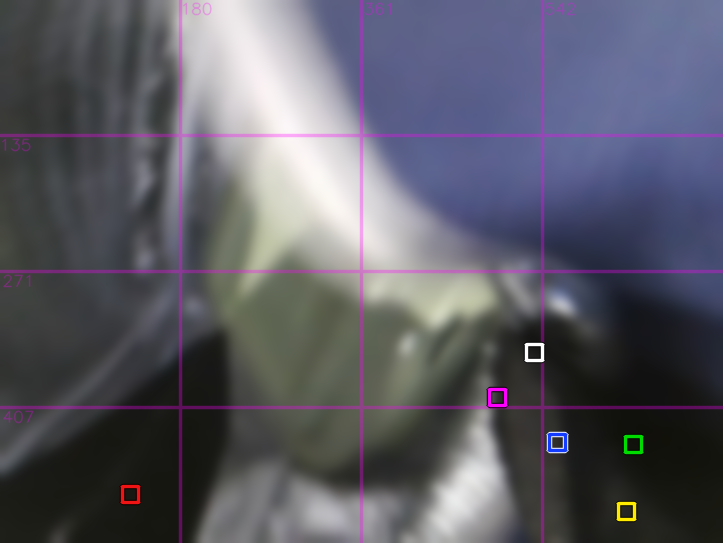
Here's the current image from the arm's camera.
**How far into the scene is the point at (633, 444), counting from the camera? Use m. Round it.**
It's 0.08 m away.

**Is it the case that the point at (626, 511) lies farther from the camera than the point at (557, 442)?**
nope

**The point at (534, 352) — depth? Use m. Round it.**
Approximately 0.10 m.

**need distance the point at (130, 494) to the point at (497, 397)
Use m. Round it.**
I get 0.07 m.

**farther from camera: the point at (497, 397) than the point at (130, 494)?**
yep

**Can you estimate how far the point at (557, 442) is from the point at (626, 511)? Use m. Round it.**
roughly 0.02 m

